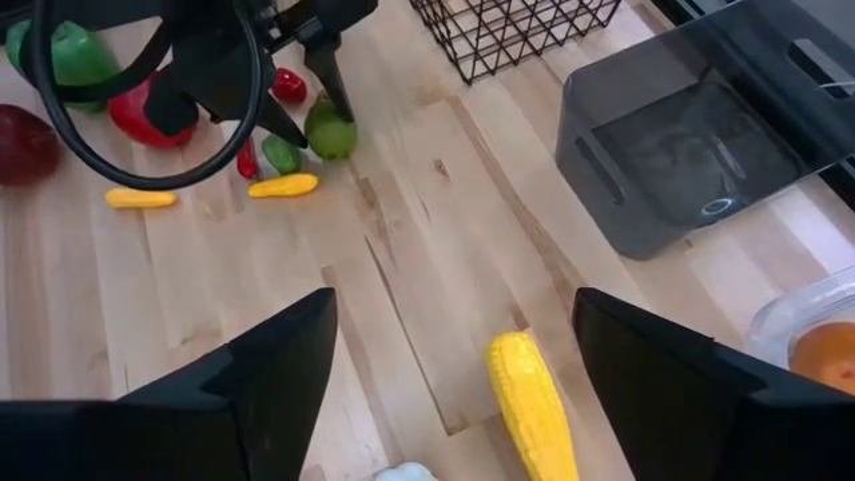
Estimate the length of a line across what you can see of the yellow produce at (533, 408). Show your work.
Physical size ≈ 3.9 cm
Endpoints: (504, 419), (562, 399)
Apparent size = √((562 − 504)² + (419 − 399)²) = 61 px
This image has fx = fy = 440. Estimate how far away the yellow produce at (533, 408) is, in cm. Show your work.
Depth = focal length × physical size ÷ apparent size = 440 × 3.9 ÷ 61 = 28.1 cm
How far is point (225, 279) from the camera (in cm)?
35.7
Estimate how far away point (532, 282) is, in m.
0.34
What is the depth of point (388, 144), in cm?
39.7
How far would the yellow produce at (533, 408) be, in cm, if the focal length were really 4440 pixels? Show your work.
Depth = focal length × physical size ÷ apparent size = 4440 × 3.9 ÷ 61 = 283.9 cm
